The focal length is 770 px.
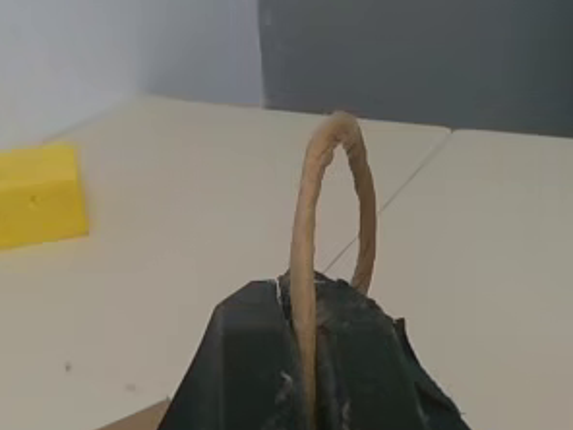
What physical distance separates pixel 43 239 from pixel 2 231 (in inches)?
1.23

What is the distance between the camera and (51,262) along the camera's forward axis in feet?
1.836

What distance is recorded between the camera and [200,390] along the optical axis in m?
0.070

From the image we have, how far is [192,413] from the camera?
67 millimetres

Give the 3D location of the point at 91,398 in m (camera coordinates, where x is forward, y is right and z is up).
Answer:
(0.413, -0.107, -0.100)

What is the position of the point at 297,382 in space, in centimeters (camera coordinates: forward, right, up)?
(6.8, 0.1, -1.5)

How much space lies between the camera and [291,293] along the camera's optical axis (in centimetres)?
8.3

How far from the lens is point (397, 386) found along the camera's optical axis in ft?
0.227

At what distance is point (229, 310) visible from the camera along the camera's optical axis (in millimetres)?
78

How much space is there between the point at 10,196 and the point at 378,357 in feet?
1.796

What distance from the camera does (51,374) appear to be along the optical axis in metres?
0.434

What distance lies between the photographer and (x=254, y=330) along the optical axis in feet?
0.244

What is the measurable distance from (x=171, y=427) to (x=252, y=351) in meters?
0.010

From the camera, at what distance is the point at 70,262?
0.558m

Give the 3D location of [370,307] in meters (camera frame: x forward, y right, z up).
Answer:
(0.081, 0.009, -0.010)
